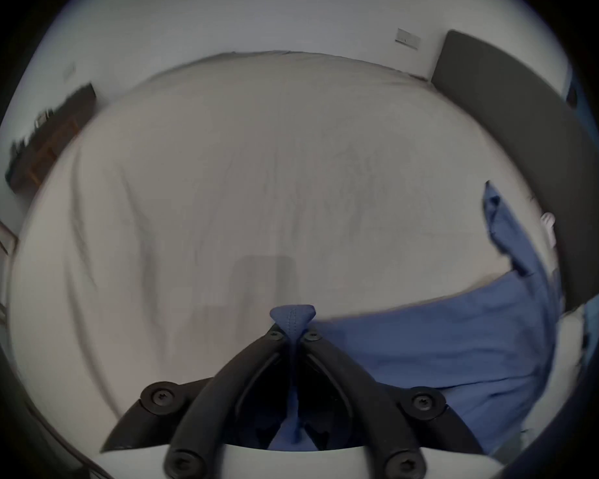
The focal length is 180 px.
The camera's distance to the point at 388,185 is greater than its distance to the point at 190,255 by 6 cm.
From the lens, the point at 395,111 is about 30 cm away.
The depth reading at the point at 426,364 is 11 cm.
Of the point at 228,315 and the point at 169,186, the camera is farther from the point at 169,186.
